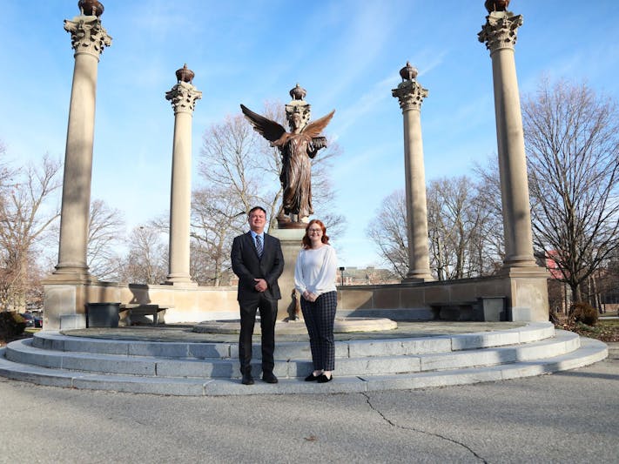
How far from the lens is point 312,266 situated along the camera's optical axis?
5.15m

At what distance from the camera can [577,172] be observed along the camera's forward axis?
19.9 m

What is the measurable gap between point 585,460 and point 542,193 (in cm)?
2069

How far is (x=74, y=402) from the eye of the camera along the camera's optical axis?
4.90 m

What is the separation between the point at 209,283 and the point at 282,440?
3283 cm

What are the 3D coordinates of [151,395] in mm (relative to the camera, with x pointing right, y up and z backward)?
(-1859, -1931, -5177)

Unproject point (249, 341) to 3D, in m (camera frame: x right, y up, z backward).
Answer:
(-0.70, -1.28, -5.09)

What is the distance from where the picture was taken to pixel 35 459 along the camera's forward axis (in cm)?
314

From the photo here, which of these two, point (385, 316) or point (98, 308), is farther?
point (385, 316)

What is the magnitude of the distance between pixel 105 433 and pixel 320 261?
2707 mm

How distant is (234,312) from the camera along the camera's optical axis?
1782 cm

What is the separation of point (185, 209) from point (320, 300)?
13.7 meters

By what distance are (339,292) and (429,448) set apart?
13753 millimetres

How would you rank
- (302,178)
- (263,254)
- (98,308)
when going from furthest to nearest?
(98,308), (302,178), (263,254)

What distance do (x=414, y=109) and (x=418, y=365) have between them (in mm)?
13858

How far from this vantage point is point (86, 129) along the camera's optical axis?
45.0 ft

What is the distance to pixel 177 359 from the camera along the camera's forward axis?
6200 millimetres

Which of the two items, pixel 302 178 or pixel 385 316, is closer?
pixel 302 178

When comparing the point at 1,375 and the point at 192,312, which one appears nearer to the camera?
the point at 1,375

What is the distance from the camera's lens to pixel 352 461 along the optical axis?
297 centimetres

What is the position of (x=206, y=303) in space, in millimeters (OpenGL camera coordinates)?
(-4077, -2836, -17396)

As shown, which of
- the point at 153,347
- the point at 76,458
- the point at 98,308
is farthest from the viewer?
the point at 98,308

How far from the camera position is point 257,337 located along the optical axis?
773cm
